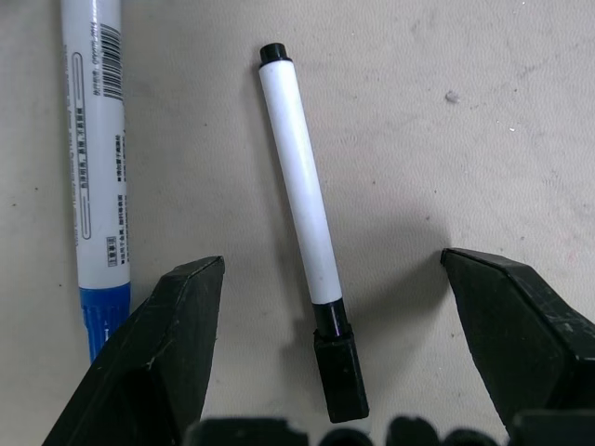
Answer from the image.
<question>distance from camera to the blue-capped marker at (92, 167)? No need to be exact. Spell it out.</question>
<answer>Nine centimetres</answer>
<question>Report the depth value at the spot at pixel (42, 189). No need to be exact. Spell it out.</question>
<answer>Ten centimetres</answer>
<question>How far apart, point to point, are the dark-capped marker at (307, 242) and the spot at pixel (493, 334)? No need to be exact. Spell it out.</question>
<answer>Five centimetres</answer>
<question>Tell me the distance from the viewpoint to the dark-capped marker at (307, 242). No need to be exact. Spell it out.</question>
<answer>Ten centimetres</answer>
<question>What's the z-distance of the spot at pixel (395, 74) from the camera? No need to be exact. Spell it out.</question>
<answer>Ten centimetres</answer>
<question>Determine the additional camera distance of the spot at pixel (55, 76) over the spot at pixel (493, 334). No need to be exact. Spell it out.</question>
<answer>Two centimetres</answer>
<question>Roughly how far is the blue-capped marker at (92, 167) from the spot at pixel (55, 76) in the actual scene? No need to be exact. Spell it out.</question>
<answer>Three centimetres</answer>
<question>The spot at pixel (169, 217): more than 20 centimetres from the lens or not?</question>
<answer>Nope</answer>
